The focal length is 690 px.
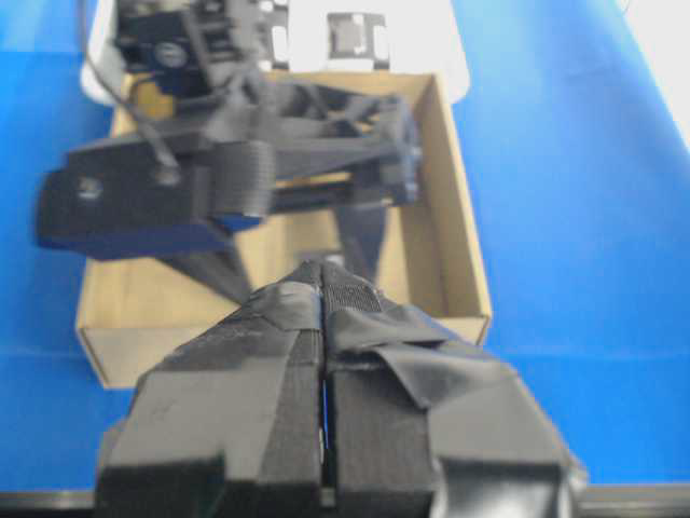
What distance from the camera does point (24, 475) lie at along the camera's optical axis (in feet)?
1.231

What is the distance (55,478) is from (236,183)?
0.747 ft

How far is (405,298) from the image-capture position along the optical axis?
45.7 centimetres

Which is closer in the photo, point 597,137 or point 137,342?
point 137,342

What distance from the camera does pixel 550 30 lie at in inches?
25.46

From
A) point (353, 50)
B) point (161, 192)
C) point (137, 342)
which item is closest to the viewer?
point (161, 192)

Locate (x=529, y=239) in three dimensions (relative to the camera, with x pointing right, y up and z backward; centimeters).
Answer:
(14.3, 1.1, -49.6)

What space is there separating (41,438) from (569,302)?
1.125 feet

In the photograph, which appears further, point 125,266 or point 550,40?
point 550,40

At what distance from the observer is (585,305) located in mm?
465

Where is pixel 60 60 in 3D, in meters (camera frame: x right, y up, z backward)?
(-0.231, 0.164, -0.580)

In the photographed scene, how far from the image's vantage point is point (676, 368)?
44.0 centimetres

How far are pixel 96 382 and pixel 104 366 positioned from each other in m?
0.025

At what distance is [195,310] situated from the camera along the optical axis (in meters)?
0.442

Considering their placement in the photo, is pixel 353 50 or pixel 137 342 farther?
pixel 353 50

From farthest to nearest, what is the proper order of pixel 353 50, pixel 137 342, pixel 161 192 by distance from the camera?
pixel 353 50 > pixel 137 342 > pixel 161 192

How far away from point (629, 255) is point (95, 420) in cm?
37.6

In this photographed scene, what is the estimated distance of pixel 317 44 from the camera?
559mm

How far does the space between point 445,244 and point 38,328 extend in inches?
10.57

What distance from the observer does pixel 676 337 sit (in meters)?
0.454

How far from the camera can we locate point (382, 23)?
0.573 meters

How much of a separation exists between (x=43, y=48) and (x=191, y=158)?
41.3 centimetres

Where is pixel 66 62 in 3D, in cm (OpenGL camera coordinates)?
(-22.6, 16.3, -57.9)
